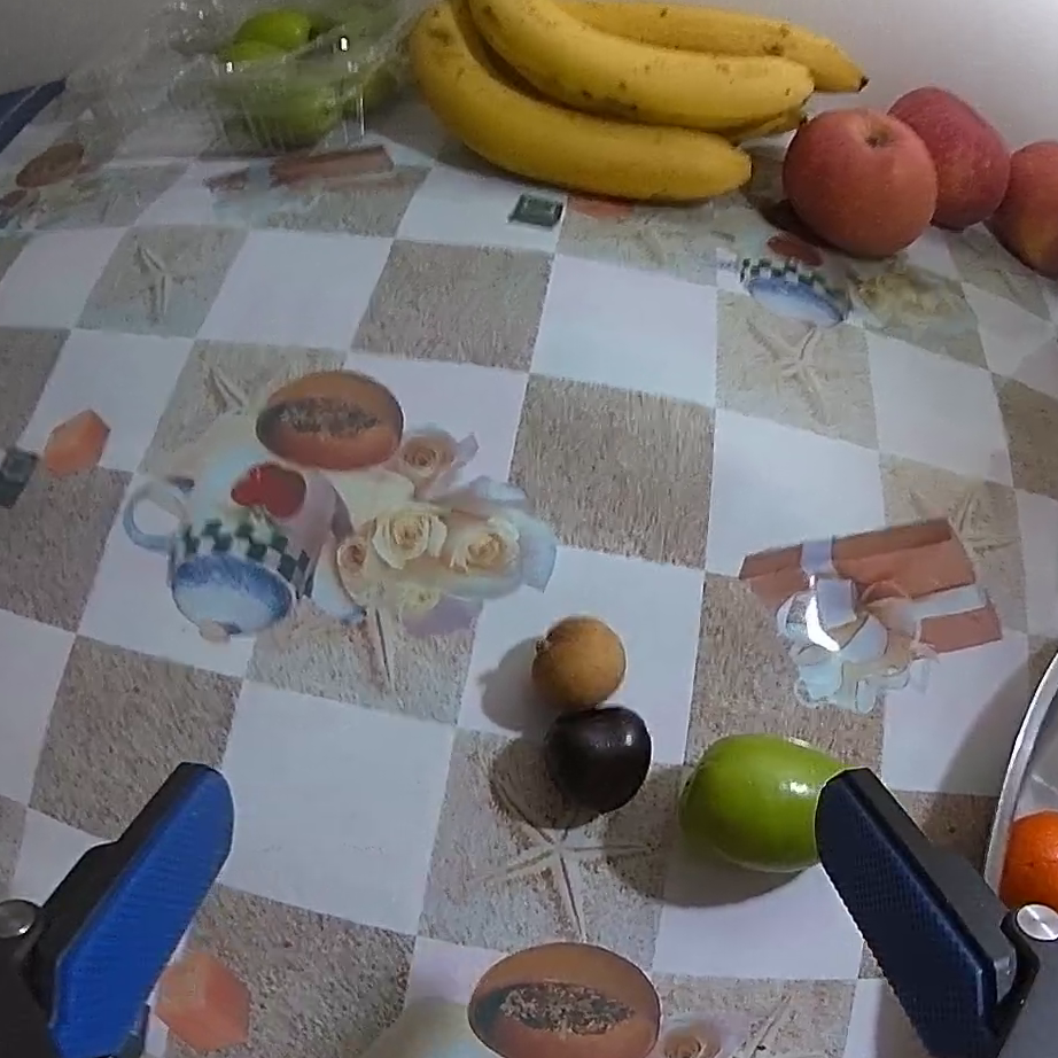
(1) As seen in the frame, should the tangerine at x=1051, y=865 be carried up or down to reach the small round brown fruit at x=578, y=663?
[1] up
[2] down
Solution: 1
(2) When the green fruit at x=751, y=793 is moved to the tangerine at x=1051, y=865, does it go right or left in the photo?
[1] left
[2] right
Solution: 2
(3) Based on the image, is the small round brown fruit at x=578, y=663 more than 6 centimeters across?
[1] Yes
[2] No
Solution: 2
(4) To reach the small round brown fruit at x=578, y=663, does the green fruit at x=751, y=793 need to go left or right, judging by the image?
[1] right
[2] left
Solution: 2
